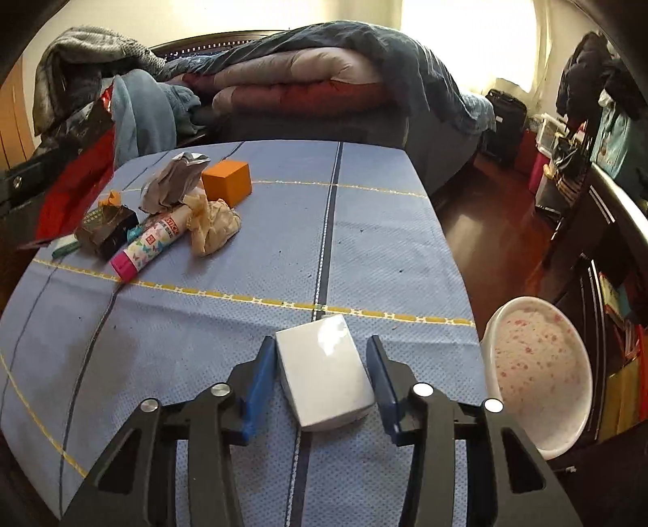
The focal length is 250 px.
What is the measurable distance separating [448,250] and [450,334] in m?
0.083

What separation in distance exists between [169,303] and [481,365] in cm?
21.2

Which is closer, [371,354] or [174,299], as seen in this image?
[371,354]

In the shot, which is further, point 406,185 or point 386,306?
point 406,185

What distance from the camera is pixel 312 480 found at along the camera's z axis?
8.8 centimetres

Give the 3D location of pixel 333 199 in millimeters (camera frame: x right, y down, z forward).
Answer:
(13, -77, 235)

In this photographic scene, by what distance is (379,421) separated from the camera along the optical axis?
108 millimetres

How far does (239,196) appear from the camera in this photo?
22.9 cm

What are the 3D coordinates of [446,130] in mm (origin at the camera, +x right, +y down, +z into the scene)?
(449, -526, 686)

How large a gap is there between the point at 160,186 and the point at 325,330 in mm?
199

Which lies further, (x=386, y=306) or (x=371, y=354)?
(x=386, y=306)

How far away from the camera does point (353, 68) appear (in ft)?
1.043

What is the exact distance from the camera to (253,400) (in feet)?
0.246

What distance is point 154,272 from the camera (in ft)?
0.563

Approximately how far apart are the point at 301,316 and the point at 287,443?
0.075m

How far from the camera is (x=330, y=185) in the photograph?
9.99 inches

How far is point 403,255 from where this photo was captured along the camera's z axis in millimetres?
185
